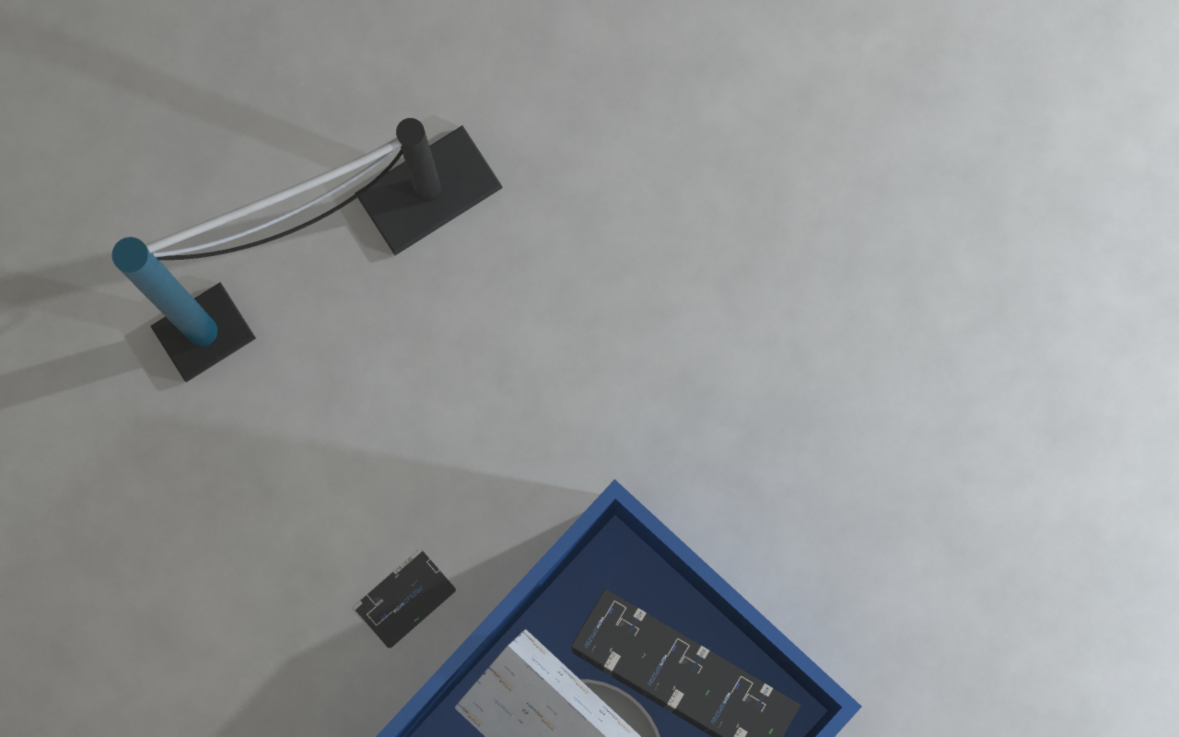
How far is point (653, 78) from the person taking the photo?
2729mm

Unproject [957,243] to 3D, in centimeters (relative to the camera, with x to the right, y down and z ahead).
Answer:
(35.8, -12.1, 270.4)

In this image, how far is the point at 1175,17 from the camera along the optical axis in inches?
107.65

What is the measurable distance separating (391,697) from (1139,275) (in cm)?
83.0

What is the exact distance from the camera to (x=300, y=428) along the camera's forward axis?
268.3 cm

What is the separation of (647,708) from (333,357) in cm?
45.4

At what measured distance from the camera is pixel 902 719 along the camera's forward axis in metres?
2.64

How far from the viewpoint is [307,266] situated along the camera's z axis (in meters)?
2.71

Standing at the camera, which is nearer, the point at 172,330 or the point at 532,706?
the point at 532,706

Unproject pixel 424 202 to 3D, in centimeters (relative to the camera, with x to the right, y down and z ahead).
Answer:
(-16.1, -16.1, 269.9)

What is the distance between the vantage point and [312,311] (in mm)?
2699

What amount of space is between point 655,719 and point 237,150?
2.253 ft

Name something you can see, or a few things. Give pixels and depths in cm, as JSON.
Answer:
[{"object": "card", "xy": [404, 598], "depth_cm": 265.9}]

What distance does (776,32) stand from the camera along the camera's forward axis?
2.73 metres

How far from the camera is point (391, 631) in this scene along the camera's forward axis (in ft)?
8.71

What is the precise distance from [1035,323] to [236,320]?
77.4cm

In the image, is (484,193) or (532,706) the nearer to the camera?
(532,706)
